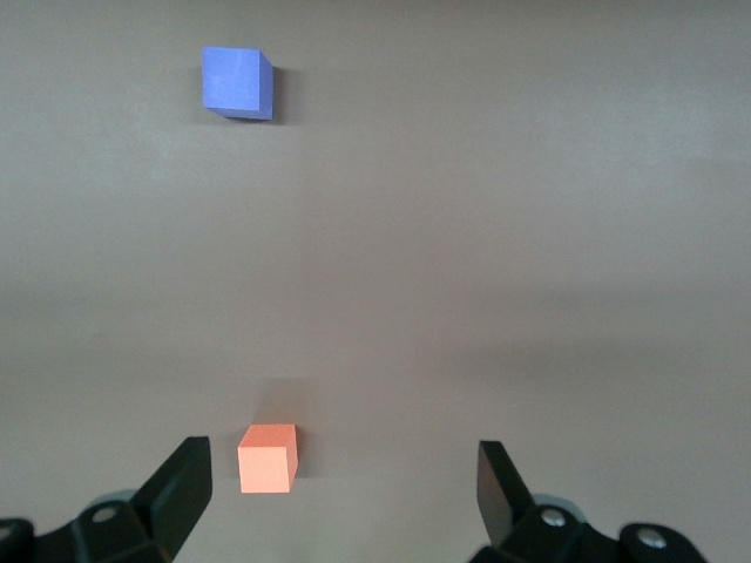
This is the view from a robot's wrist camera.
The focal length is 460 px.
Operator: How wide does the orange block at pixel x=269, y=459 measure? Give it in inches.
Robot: Approximately 3.1 in
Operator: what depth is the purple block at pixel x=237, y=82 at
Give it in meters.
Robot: Approximately 0.469 m
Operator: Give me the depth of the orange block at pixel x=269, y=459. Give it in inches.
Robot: Approximately 21.8 in
